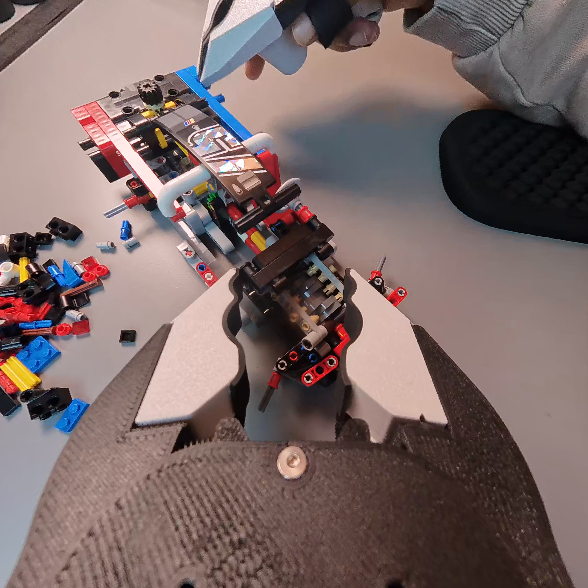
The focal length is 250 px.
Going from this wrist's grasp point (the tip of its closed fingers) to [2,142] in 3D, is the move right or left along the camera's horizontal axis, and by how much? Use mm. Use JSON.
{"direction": "left", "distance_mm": 232}

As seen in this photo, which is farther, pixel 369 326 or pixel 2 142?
pixel 2 142

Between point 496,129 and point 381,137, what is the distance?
0.10 meters

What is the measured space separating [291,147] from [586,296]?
0.909 feet

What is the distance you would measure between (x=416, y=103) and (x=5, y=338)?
0.39 meters

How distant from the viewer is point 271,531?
0.136 feet

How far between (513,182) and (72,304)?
0.34m

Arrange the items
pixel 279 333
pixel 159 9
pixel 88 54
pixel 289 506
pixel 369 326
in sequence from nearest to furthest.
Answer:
pixel 289 506 → pixel 369 326 → pixel 279 333 → pixel 88 54 → pixel 159 9

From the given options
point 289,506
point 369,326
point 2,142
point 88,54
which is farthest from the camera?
point 88,54

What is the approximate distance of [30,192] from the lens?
0.18m

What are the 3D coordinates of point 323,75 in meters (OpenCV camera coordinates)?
(0.031, -0.229, 0.258)

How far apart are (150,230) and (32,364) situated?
4.26 inches

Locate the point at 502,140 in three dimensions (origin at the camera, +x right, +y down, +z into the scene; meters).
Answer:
(0.189, -0.139, 0.223)

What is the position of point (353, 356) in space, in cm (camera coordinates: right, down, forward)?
(1.9, 2.0, 7.9)

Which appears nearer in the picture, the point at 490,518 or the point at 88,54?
the point at 490,518

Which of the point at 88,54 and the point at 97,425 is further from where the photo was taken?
the point at 88,54

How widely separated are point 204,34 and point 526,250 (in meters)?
0.29

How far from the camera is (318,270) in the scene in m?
0.14

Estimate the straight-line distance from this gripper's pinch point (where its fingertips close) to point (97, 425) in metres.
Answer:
0.11

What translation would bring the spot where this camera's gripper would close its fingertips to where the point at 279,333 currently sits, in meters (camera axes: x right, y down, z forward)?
(-0.010, 0.041, 0.014)

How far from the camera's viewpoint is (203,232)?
0.563ft

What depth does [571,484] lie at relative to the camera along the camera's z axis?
15.6 cm

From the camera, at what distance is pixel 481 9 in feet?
0.58

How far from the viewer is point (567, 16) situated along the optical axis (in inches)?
6.71

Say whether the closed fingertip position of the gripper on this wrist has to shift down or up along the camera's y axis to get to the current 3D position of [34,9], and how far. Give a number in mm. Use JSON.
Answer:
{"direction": "up", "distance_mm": 271}

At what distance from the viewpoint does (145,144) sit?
0.15m

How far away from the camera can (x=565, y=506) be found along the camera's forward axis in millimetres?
152
